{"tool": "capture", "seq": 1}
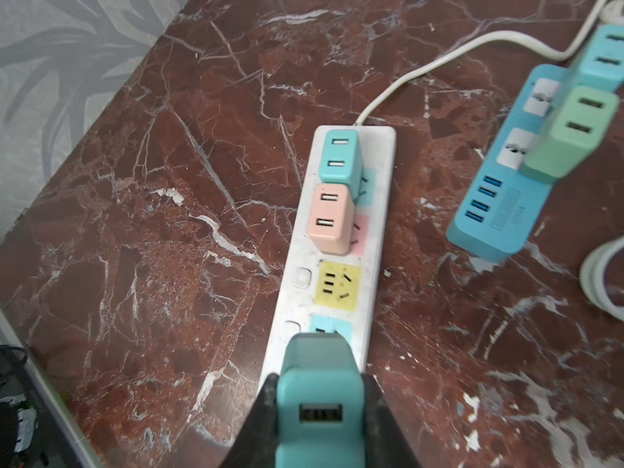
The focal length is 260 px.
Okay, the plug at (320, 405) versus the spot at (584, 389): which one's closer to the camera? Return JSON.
{"answer": "plug at (320, 405)"}
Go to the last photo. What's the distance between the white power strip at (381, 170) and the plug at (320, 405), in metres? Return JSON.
{"answer_m": 0.197}
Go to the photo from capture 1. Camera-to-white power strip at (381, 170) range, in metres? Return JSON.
{"answer_m": 0.235}
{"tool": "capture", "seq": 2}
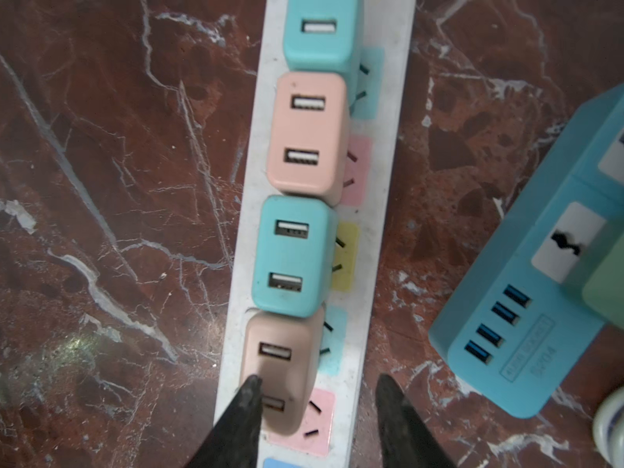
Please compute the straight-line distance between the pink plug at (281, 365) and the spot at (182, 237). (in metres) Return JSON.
{"answer_m": 0.126}
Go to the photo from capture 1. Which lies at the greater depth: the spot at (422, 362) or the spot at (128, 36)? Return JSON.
{"answer": "spot at (128, 36)"}
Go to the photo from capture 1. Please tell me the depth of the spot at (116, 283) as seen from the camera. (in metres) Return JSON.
{"answer_m": 0.316}
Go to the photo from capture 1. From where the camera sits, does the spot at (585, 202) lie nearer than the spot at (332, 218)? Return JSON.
{"answer": false}
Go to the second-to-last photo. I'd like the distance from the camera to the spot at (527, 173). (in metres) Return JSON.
{"answer_m": 0.197}
